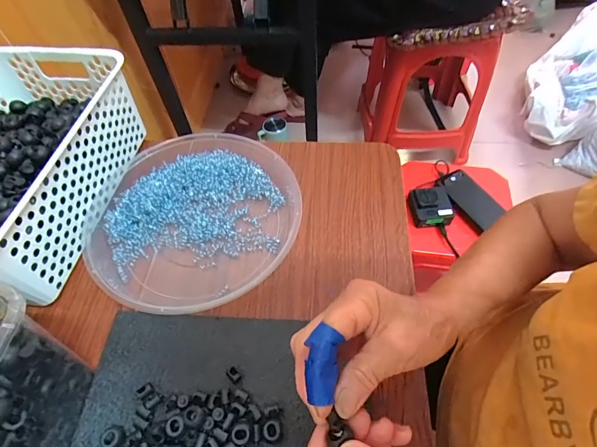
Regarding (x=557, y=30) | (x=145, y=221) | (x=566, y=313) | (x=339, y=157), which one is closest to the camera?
(x=566, y=313)

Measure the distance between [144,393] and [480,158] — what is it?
1.17 metres

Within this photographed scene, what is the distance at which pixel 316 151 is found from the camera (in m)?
0.48

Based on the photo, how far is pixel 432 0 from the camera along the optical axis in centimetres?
74.4

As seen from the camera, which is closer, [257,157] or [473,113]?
[257,157]

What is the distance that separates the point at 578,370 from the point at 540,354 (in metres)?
0.03

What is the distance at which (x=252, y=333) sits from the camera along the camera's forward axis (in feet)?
1.11

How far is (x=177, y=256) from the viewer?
15.65 inches

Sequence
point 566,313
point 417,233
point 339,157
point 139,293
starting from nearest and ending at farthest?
1. point 566,313
2. point 139,293
3. point 339,157
4. point 417,233

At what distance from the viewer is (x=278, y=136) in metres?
0.95

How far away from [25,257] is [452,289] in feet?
1.22

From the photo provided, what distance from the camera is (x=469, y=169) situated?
2.516 feet

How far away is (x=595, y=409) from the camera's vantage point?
224 mm

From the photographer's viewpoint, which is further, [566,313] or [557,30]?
[557,30]

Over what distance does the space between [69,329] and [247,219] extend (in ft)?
0.70

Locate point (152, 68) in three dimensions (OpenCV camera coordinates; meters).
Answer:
(-0.329, -0.350, 0.800)

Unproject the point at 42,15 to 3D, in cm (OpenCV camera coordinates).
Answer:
(-42.2, -34.3, 58.4)

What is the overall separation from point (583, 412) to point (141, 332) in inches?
14.06

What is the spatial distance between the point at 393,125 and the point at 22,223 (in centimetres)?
93.3

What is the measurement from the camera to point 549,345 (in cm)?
26.2

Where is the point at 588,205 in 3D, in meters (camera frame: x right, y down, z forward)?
(0.230, -0.014, 0.280)

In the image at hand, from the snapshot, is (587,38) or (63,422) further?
(587,38)

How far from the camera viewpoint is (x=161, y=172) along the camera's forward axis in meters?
0.44
